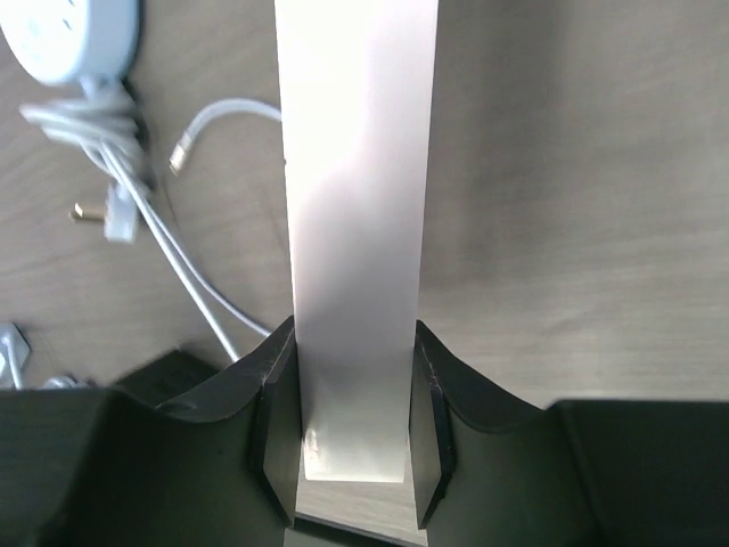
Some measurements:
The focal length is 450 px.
What's the range from the camera to the spot at (589, 169)? Reply in plain English.
About 16.5cm from the camera.
Depth difference? the spot at (572, 359) vs. the spot at (283, 415). Reply in plain English.
The spot at (572, 359) sits 9.8cm further back.
Estimate how far from the lens the spot at (262, 89) is. Reply in plain English.
Somewhere near 22.9cm.
Tell me how far into the scene the spot at (2, 189) sits, measured from the camera. Reply in plain English.
It's 41.6cm away.
